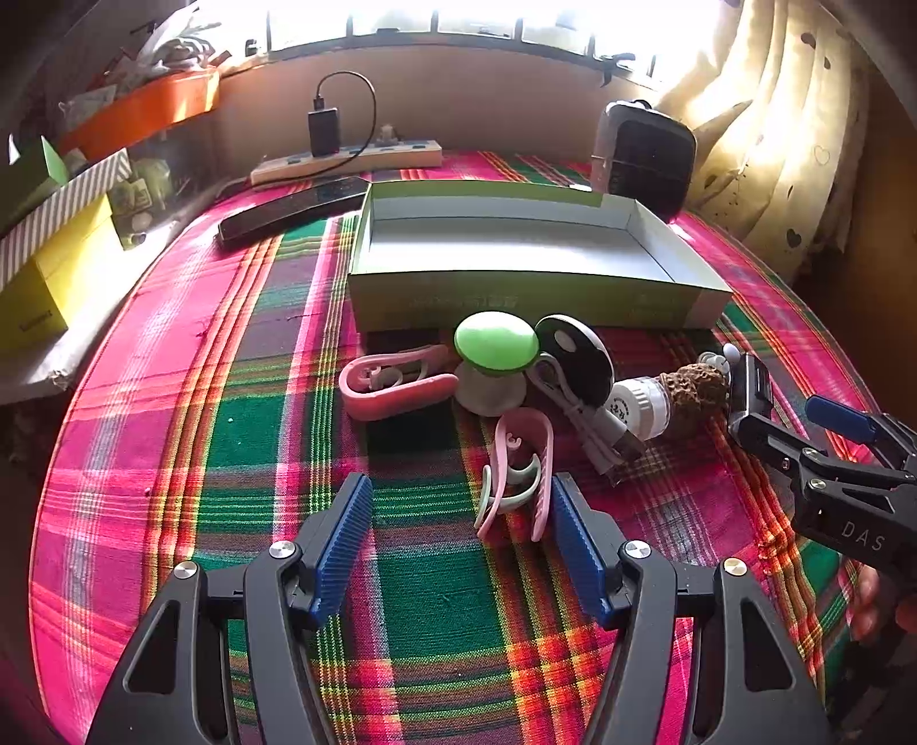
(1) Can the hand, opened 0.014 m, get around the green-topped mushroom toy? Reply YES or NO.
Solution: NO
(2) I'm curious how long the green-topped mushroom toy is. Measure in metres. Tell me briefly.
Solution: About 0.044 m.
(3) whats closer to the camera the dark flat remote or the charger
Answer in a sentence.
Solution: I'd say the dark flat remote.
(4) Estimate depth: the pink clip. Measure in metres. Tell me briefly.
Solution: About 0.118 m.
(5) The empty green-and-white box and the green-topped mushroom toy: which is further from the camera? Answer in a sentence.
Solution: The more distant is the empty green-and-white box.
